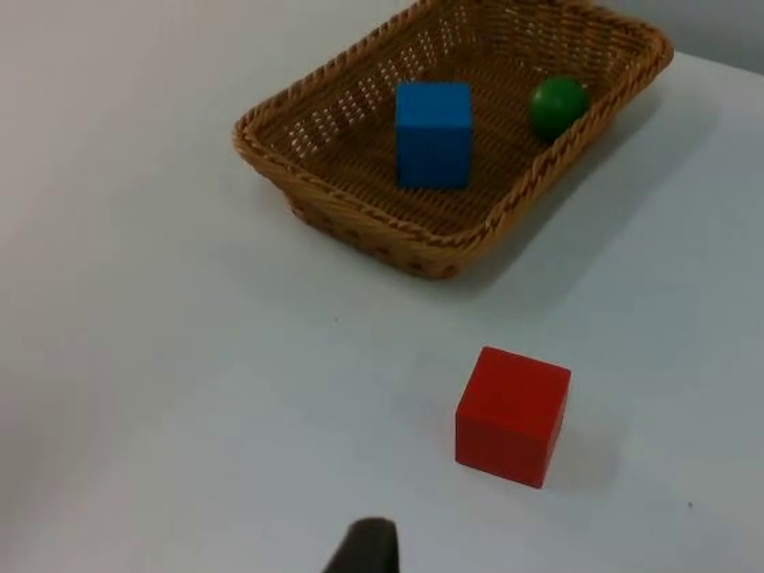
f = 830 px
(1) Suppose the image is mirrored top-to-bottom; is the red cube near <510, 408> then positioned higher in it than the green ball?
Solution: yes
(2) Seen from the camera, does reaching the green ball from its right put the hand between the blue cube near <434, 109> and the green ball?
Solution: no
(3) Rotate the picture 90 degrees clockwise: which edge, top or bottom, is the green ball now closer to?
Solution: bottom
